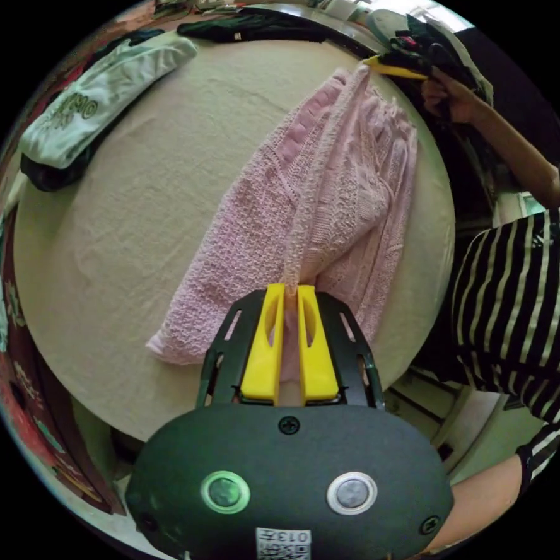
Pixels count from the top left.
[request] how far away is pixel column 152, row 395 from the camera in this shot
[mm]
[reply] I'd estimate 149 mm.
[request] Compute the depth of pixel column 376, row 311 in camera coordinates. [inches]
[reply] About 8.1 in.
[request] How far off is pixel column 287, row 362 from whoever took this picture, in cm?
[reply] Around 18.4 cm.
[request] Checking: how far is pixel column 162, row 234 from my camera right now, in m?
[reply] It's roughly 0.149 m from the lens.
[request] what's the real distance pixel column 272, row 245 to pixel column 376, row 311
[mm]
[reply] Straight line: 156 mm.
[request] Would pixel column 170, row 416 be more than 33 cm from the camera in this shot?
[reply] no
